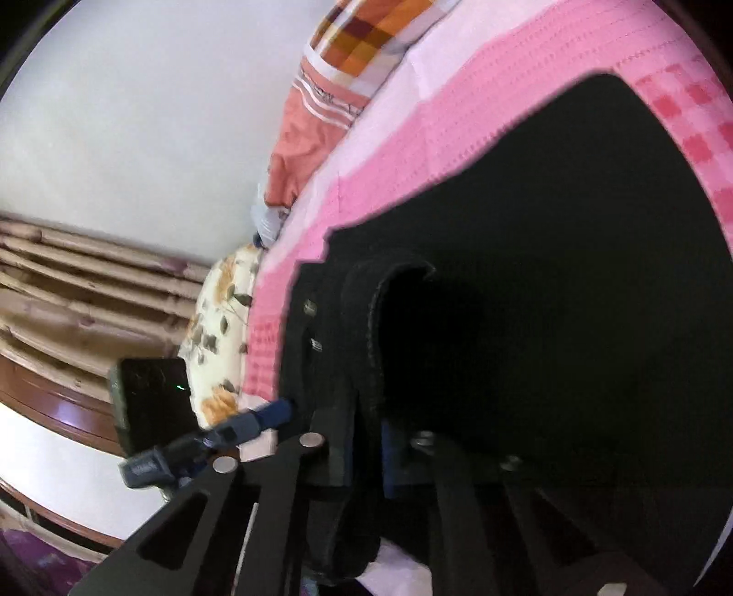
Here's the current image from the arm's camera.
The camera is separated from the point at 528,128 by 11 cm.
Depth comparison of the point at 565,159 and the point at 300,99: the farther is the point at 300,99.
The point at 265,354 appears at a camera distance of 52 cm.
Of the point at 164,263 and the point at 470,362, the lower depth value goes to the point at 470,362.
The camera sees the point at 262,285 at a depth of 66 cm.
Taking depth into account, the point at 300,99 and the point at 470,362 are 49 cm apart.
